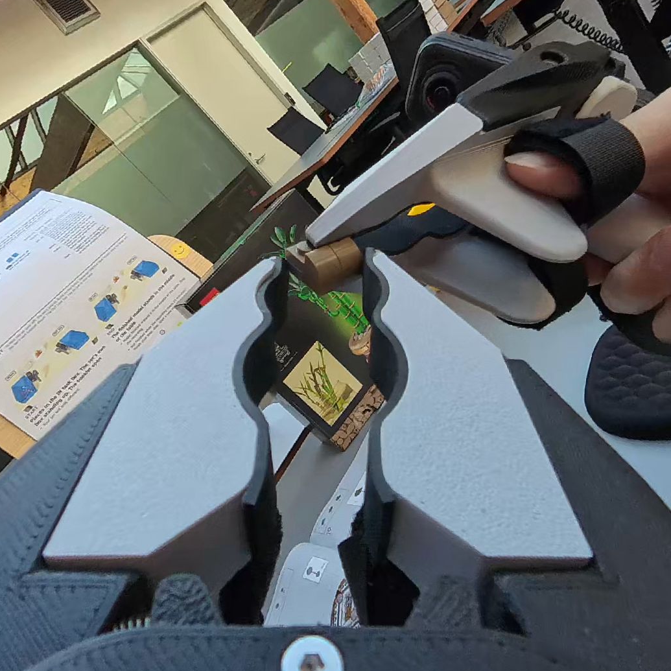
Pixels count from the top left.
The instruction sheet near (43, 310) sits twenty-six inches from the camera.
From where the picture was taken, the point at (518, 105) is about six inches away.
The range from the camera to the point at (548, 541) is three inches.
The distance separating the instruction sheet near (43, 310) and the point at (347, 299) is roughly fifteen inches.
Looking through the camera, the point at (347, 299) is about twenty-five inches away.
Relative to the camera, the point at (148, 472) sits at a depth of three inches.
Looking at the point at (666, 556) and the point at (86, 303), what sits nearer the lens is the point at (666, 556).
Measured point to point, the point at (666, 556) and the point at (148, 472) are three inches apart.
